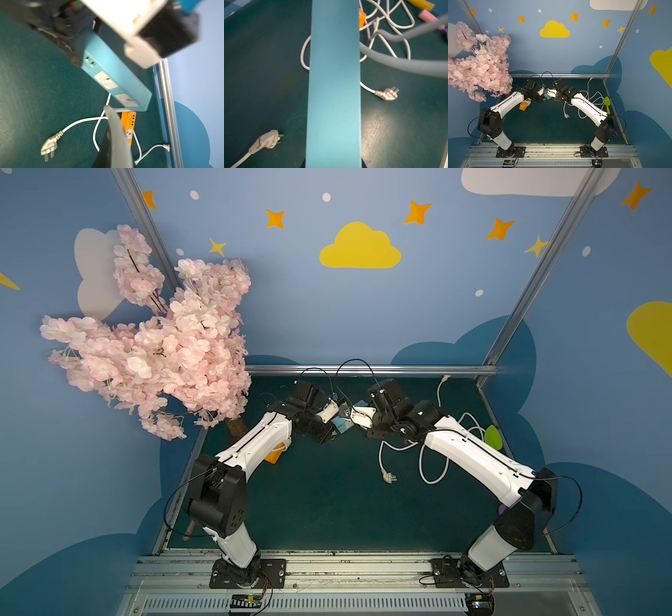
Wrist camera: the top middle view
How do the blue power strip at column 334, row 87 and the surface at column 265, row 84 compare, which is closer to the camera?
blue power strip at column 334, row 87
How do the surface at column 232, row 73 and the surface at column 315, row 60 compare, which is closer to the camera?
surface at column 315, row 60
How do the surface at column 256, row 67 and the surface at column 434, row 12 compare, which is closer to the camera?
surface at column 256, row 67
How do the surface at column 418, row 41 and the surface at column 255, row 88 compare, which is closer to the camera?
surface at column 255, row 88
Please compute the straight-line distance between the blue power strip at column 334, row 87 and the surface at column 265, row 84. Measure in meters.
0.239
